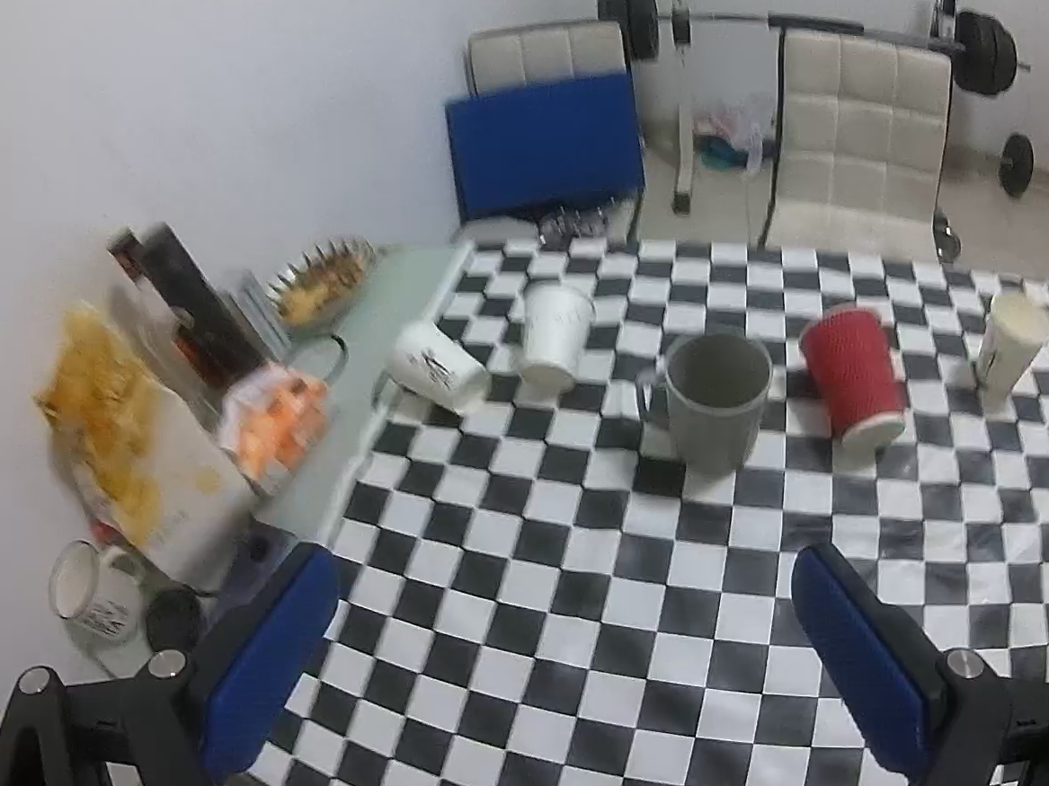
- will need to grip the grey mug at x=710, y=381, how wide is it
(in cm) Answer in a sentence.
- The estimated width of the grey mug at x=710, y=381 is 10.1 cm.
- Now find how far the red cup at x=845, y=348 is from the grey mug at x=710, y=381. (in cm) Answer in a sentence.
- The grey mug at x=710, y=381 and the red cup at x=845, y=348 are 12.2 cm apart.
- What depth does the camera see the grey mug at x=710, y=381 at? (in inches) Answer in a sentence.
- The distance from the camera to the grey mug at x=710, y=381 is 17.3 in.
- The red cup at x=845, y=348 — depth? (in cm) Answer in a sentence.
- Relative to the camera, the red cup at x=845, y=348 sits at a depth of 42.3 cm.
